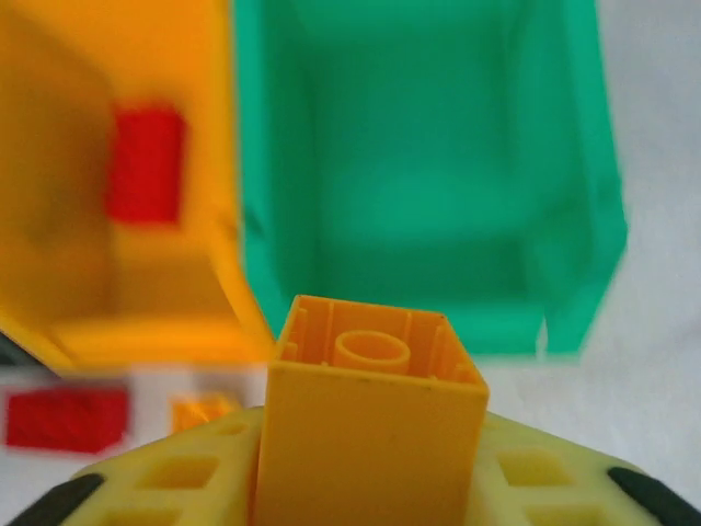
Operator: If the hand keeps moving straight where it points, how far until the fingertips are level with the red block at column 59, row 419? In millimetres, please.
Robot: About 97 mm
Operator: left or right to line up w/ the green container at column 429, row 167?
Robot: Right
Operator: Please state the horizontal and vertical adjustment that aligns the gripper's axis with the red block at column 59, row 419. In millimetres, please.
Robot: 152 mm to the left, 100 mm down
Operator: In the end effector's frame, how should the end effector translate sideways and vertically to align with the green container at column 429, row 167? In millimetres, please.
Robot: 40 mm to the right, 21 mm up
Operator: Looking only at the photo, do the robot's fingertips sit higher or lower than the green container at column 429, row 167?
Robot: Lower
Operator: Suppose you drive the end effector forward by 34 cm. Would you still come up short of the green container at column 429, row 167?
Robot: No
